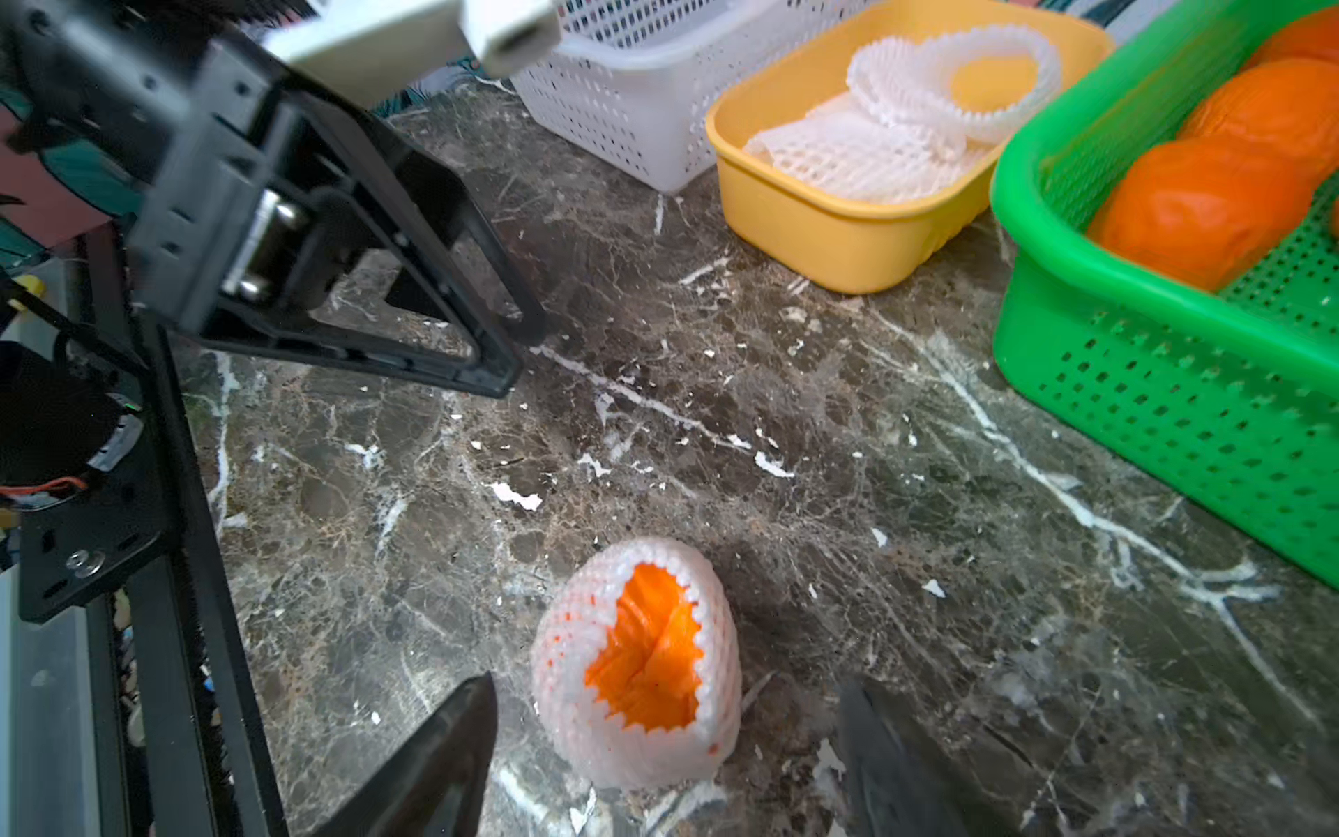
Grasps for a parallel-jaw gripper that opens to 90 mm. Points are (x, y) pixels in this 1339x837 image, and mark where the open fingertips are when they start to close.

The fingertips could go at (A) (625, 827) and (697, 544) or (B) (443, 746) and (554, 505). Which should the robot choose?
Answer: A

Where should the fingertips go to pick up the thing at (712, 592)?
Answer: [[545, 787], [731, 555]]

